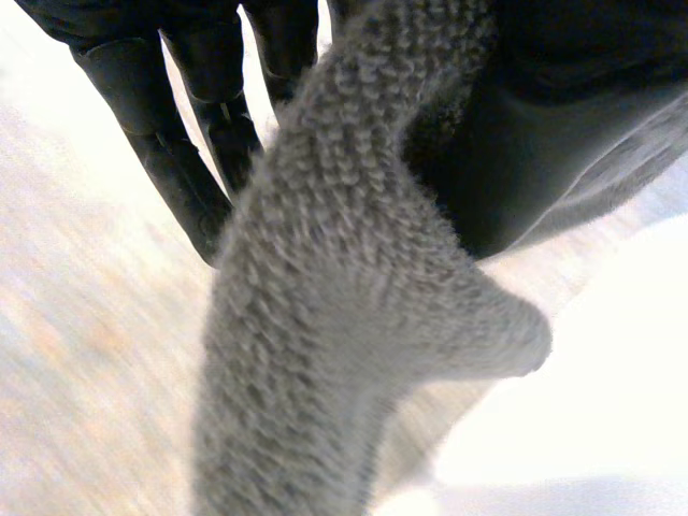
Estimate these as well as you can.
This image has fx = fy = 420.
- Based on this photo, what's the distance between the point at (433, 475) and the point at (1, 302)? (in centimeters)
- 57.5 cm
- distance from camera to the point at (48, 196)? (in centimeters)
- 52.0 cm
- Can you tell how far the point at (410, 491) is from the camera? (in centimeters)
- 56.4 cm
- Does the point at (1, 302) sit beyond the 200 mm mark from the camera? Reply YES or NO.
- YES
